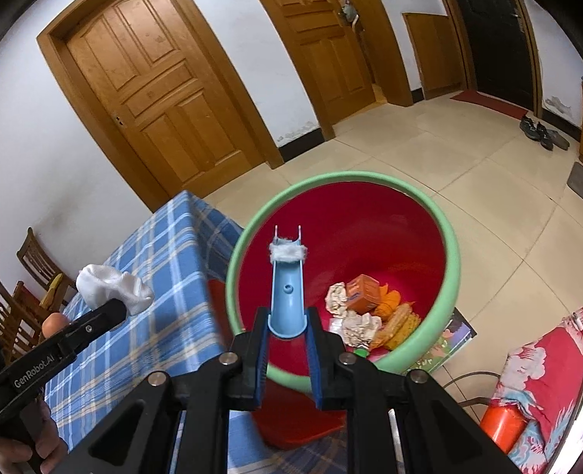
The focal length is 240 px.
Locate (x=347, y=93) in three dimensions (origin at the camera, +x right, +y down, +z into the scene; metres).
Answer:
(0.502, -1.284, 1.801)

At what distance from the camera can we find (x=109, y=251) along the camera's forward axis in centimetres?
144.6

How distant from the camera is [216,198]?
5.520 feet

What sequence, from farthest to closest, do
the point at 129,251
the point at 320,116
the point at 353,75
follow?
the point at 353,75, the point at 320,116, the point at 129,251

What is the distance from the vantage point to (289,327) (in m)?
0.12

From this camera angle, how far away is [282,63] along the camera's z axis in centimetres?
123.0

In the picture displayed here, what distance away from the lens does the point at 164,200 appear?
156.8cm

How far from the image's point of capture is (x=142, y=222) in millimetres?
1467

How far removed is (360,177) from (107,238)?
6.046 feet

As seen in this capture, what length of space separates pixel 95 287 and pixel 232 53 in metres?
1.52

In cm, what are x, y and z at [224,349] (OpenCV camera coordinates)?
(-5.5, 9.1, 17.2)

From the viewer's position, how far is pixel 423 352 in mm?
128

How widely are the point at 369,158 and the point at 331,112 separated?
30.95 inches

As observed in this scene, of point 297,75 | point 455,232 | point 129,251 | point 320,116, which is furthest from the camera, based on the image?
point 320,116

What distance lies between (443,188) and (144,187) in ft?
5.81

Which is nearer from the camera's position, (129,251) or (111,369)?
(111,369)

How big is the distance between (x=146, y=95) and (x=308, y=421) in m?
1.86

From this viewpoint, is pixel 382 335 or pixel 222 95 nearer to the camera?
pixel 382 335

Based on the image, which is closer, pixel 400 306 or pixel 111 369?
pixel 111 369

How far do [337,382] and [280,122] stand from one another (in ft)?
5.34

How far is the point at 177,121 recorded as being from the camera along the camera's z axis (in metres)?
1.39

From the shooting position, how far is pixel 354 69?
173.2 centimetres

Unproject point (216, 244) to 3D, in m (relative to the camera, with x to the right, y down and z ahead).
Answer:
(-0.154, 0.014, 0.471)
